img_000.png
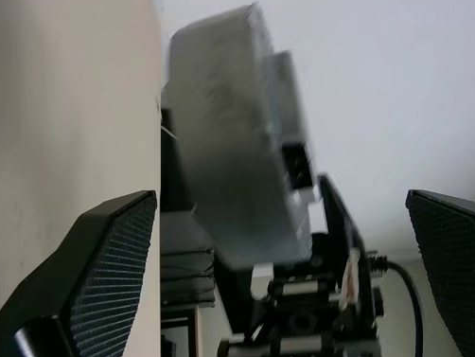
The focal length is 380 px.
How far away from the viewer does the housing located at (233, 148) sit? The range from the camera to the housing located at (233, 148) is 0.091 m.
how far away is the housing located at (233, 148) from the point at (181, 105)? Measured in 3D, the distance from the point at (181, 105) to the housing located at (233, 148) is 0.016 m.
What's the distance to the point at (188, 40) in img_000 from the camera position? The distance between the lens and the point at (188, 40) in img_000 is 0.097 m.
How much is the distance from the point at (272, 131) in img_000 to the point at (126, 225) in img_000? A straight line from the point at (272, 131) in img_000 to the point at (126, 225) in img_000 would be 0.040 m long.
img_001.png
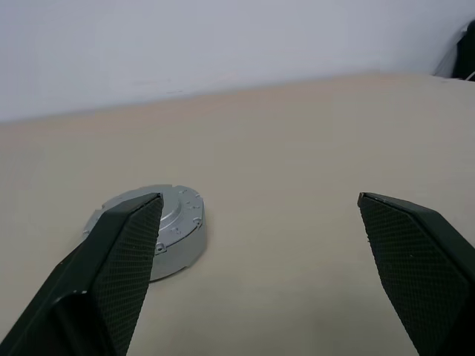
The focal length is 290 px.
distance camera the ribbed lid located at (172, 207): The ribbed lid located at (172, 207) is at a depth of 0.215 m.
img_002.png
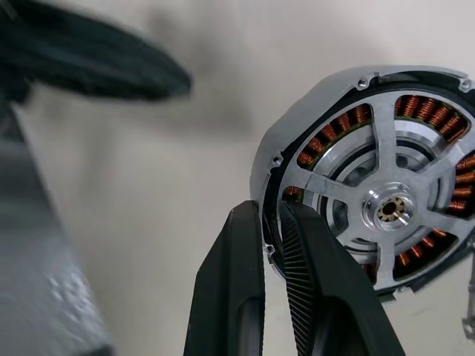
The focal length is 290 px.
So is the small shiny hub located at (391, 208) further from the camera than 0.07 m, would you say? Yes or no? yes
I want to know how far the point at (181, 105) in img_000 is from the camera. The distance between the lens and the point at (181, 105) in img_000 is 0.091 m.
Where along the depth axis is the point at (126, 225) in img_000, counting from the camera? Seen from the camera, the point at (126, 225) in img_000 lies at a depth of 0.082 m.
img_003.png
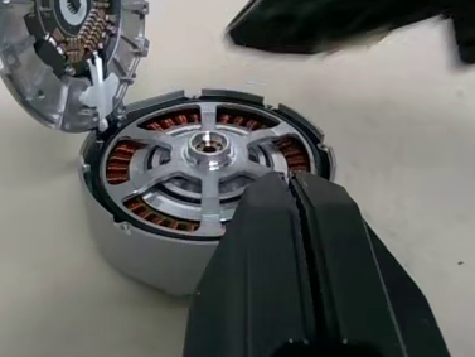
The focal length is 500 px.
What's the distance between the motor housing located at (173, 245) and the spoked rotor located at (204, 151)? Taking depth into account, the motor housing located at (173, 245) and the spoked rotor located at (204, 151) are 0.044 m apart.
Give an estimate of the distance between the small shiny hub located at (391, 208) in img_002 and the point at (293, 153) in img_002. Taking depth into account, the small shiny hub located at (391, 208) in img_002 and the point at (293, 153) in img_002 are 0.037 m apart.
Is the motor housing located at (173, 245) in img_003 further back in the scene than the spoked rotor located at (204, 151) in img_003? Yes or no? no
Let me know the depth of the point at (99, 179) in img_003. The z-distance from the camera to the point at (99, 179) in img_003 is 0.167 m.
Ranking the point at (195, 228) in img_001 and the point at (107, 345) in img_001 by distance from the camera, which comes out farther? Of the point at (195, 228) in img_001 and the point at (107, 345) in img_001, the one farther from the camera is the point at (195, 228) in img_001.
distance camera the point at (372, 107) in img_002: The depth of the point at (372, 107) in img_002 is 0.085 m.
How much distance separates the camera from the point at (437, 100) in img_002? The point at (437, 100) in img_002 lies at roughly 0.086 m from the camera.
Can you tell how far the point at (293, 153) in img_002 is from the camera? From where the picture was taken, the point at (293, 153) in img_002 is about 0.088 m away.
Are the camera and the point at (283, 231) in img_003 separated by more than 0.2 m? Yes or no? no
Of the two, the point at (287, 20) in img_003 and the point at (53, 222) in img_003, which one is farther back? From the camera's viewpoint, the farther of the point at (287, 20) in img_003 and the point at (53, 222) in img_003 is the point at (53, 222) in img_003.
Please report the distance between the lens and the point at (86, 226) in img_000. Along the camera's viewing axis, the point at (86, 226) in img_000 is 0.075 m out.
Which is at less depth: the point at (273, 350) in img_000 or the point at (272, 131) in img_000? In the comparison between the point at (273, 350) in img_000 and the point at (272, 131) in img_000, the closer to the camera is the point at (272, 131) in img_000.
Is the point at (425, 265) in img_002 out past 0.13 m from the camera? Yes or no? no
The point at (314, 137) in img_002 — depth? The depth at the point at (314, 137) in img_002 is 0.087 m.
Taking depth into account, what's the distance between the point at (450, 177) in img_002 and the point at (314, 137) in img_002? From the point at (450, 177) in img_002 to the point at (314, 137) in img_002 it is 0.048 m.
